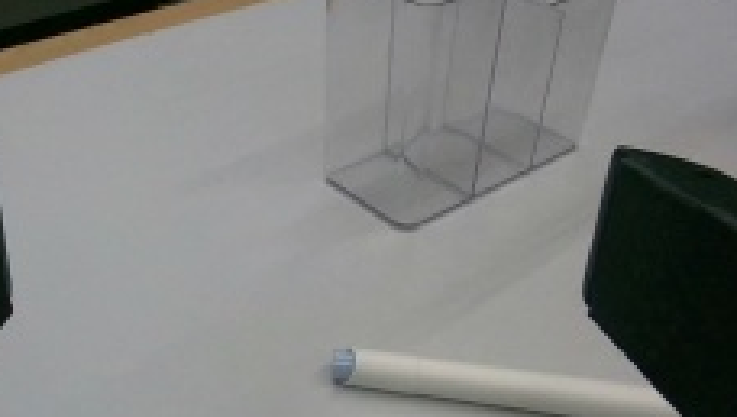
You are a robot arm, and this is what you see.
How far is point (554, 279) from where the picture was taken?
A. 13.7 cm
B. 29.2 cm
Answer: B
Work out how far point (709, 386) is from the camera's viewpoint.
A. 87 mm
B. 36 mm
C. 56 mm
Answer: A
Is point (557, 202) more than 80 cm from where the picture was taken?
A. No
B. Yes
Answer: A
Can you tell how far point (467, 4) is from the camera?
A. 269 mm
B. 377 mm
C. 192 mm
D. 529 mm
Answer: A
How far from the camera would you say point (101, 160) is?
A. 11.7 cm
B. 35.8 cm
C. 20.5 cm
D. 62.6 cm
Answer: B
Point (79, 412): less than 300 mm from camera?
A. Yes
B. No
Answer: A
